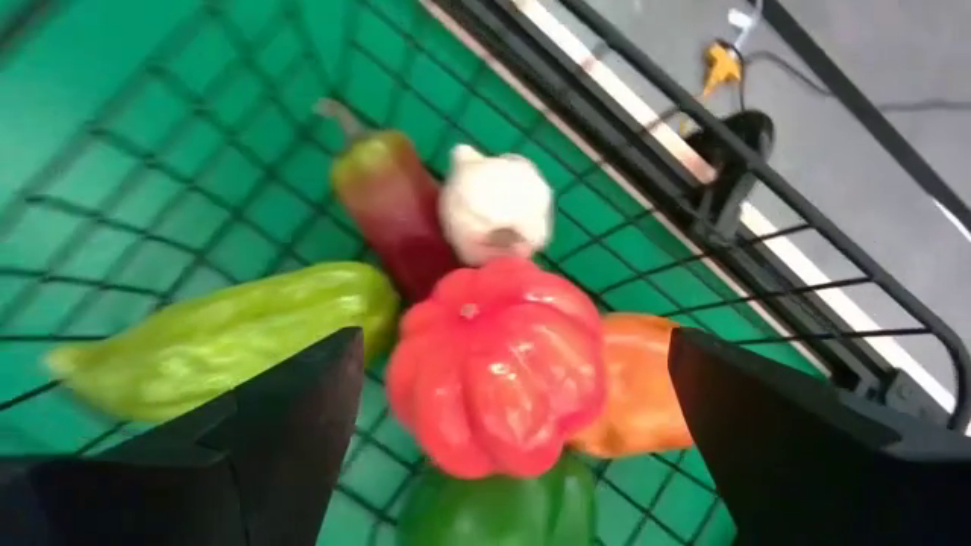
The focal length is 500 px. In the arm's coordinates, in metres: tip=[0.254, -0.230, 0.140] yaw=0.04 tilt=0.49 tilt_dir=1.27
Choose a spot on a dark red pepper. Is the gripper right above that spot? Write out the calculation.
Dark red pepper: pixel (386, 205)
Where the gripper would land: (495, 346)
Gap right in the image ~ -0.034 m
Gap up in the image ~ 0.055 m
Image right, in the arm's axes = (cos(yaw), sin(yaw)) = (cos(0.04), sin(0.04)) = (0.999, 0.040)
Image up, in the arm's axes = (-sin(yaw), cos(yaw)) = (-0.040, 0.999)
Move = gap right * image right + gap up * image up = -0.034 * (0.999, 0.040) + 0.055 * (-0.040, 0.999) = (-0.036, 0.054) m
Goal = tip + move = (0.254, -0.230) + (-0.036, 0.054) = (0.218, -0.176) m
Distance to move = sqrt((-0.036)**2 + 0.054**2) = 0.065 m
Lined up (within 0.02 m)? 0.065 >= 0.02, so no
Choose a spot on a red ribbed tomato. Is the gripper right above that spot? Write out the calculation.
Red ribbed tomato: pixel (493, 364)
Where the gripper would land: (495, 346)
Gap right in the image ~ 0.000 m
Gap up in the image ~ -0.006 m
Image right, in the arm's axes = (cos(yaw), sin(yaw)) = (cos(0.04), sin(0.04)) = (0.999, 0.040)
Image up, in the arm's axes = (-sin(yaw), cos(yaw)) = (-0.040, 0.999)
Move = gap right * image right + gap up * image up = 0.000 * (0.999, 0.040) + (-0.006) * (-0.040, 0.999) = (0.000, -0.006) m
Goal = tip + move = (0.254, -0.230) + (0.000, -0.006) = (0.254, -0.236) m
Distance to move = sqrt(0.000**2 + (-0.006)**2) = 0.006 m
Lined up (within 0.02 m)? 0.006 < 0.02, so yes
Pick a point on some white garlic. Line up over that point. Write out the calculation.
White garlic: pixel (496, 205)
Where the gripper would land: (495, 346)
Gap right in the image ~ 0.009 m
Gap up in the image ~ 0.052 m
Image right, in the arm's axes = (cos(yaw), sin(yaw)) = (cos(0.04), sin(0.04)) = (0.999, 0.040)
Image up, in the arm's axes = (-sin(yaw), cos(yaw)) = (-0.040, 0.999)
Move = gap right * image right + gap up * image up = 0.009 * (0.999, 0.040) + 0.052 * (-0.040, 0.999) = (0.007, 0.052) m
Goal = tip + move = (0.254, -0.230) + (0.007, 0.052) = (0.261, -0.178) m
Distance to move = sqrt(0.007**2 + 0.052**2) = 0.052 m
Lined up before moving (within 0.02 m)? 0.052 >= 0.02, so no
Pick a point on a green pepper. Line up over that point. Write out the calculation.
Green pepper: pixel (501, 508)
Where the gripper would land: (495, 346)
Gap right in the image ~ 0.013 m
Gap up in the image ~ -0.067 m
Image right, in the arm's axes = (cos(yaw), sin(yaw)) = (cos(0.04), sin(0.04)) = (0.999, 0.040)
Image up, in the arm's axes = (-sin(yaw), cos(yaw)) = (-0.040, 0.999)
Move = gap right * image right + gap up * image up = 0.013 * (0.999, 0.040) + (-0.067) * (-0.040, 0.999) = (0.016, -0.066) m
Goal = tip + move = (0.254, -0.230) + (0.016, -0.066) = (0.270, -0.296) m
Distance to move = sqrt(0.016**2 + (-0.066)**2) = 0.068 m
Lined up before moving (within 0.02 m)? 0.068 >= 0.02, so no
